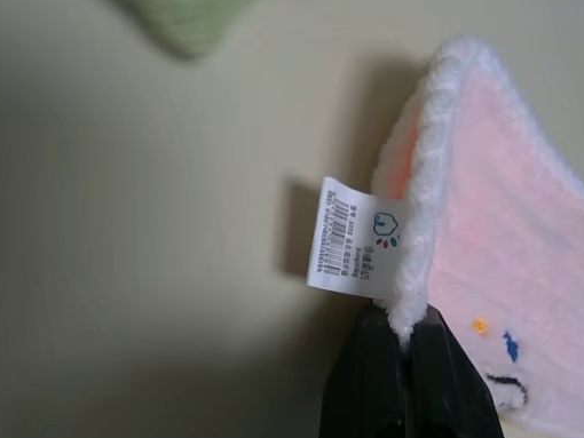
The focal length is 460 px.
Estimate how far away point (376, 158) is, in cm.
14.5
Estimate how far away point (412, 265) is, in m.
0.115
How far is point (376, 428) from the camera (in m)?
0.078
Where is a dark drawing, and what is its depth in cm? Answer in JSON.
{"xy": [504, 384], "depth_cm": 16.8}
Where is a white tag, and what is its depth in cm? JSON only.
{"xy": [357, 236], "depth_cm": 12.1}
